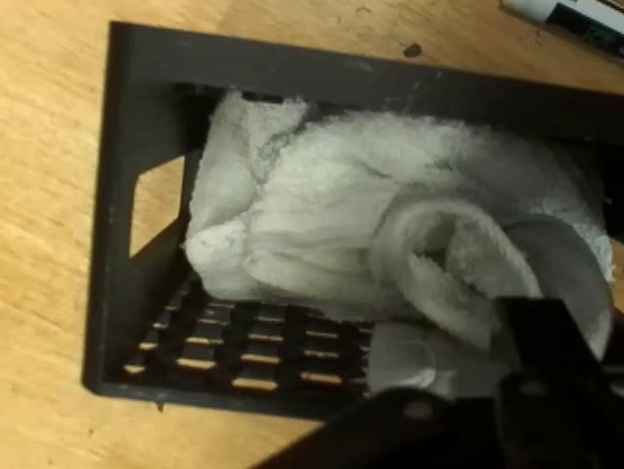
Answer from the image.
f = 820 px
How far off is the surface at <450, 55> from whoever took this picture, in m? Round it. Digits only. 0.30
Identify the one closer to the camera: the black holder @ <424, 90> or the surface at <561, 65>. black holder @ <424, 90>
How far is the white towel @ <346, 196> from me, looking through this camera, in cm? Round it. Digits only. 21
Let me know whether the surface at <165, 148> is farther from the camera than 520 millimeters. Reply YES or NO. NO
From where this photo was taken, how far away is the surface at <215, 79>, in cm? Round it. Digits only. 17
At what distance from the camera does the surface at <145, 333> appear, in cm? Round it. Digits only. 21
